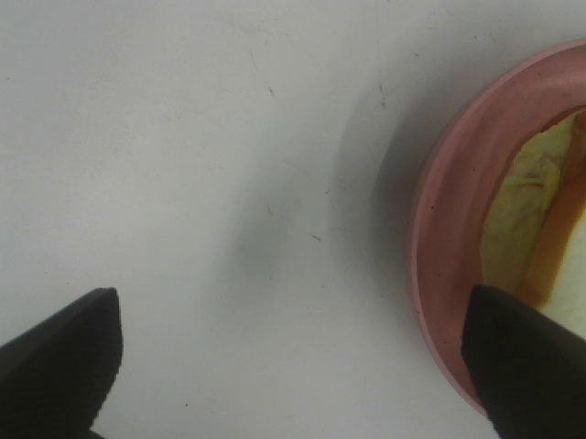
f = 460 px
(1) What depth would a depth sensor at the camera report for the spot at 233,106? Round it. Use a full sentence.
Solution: The distance from the camera to the spot at 233,106 is 24 cm.
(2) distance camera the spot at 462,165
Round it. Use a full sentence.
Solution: The spot at 462,165 has a depth from the camera of 25 cm.
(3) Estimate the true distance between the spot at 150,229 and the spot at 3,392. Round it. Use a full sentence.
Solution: Measured point to point, the spot at 150,229 and the spot at 3,392 are 17 cm apart.
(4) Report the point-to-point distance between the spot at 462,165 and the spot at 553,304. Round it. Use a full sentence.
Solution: Taking depth into account, the spot at 462,165 and the spot at 553,304 are 8 cm apart.
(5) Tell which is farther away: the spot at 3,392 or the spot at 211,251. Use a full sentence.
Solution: When the spot at 3,392 and the spot at 211,251 are compared by camera distance, the farther is the spot at 211,251.
